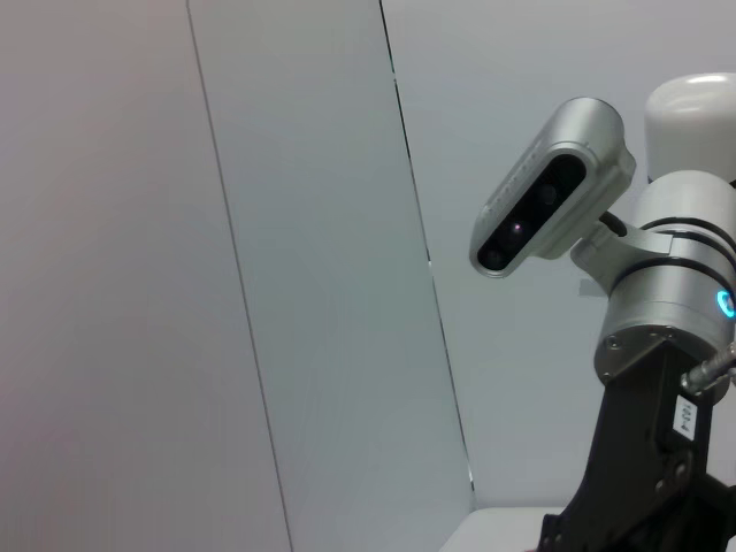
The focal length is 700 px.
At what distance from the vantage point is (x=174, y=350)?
0.526 m

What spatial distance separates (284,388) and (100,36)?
32.3 centimetres

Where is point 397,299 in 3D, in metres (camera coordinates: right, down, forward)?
(0.045, 0.025, 0.845)

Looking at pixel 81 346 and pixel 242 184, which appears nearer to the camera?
pixel 81 346

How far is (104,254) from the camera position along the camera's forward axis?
1.587 ft

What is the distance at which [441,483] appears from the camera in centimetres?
87.0

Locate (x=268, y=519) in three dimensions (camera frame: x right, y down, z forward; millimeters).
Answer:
(-76, 200, 587)

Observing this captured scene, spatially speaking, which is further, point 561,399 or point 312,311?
point 561,399

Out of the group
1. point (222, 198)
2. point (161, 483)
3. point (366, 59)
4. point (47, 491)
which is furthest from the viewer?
point (366, 59)

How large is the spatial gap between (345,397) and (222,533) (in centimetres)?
21.2

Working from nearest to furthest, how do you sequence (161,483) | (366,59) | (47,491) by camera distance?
(47,491) → (161,483) → (366,59)

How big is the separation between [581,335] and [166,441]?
53.6 cm

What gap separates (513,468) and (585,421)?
0.117 meters

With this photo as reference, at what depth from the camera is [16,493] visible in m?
0.404

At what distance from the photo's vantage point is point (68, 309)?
1.485 ft

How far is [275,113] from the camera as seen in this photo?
27.13 inches

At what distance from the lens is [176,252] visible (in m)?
0.543

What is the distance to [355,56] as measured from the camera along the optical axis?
84.8 centimetres

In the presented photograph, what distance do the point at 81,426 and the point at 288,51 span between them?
1.445ft

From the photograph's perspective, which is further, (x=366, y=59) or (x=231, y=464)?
(x=366, y=59)

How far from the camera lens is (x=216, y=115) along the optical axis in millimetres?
613

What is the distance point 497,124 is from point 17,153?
0.583m

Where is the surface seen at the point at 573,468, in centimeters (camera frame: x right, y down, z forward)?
(26.3, 23.5, 87.5)
